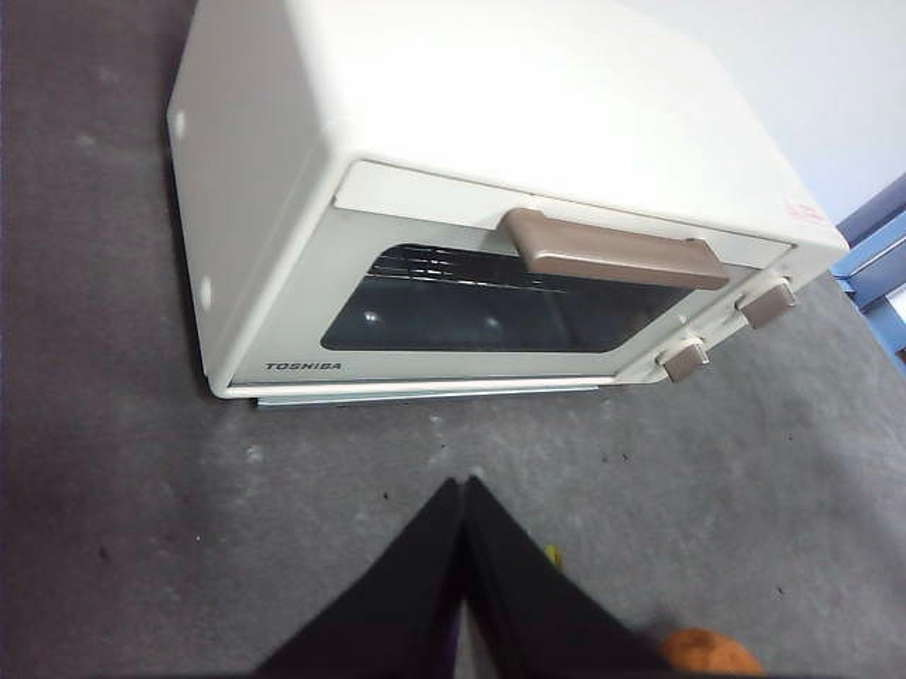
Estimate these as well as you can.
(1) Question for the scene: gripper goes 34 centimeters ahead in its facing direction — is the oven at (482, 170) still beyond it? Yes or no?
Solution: no
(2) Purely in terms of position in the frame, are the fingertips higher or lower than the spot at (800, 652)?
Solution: higher
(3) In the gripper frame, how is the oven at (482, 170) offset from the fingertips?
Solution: right by 0.6 centimeters, then up by 4.6 centimeters, then forward by 14.2 centimeters
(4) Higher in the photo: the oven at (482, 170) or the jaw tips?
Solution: the oven at (482, 170)
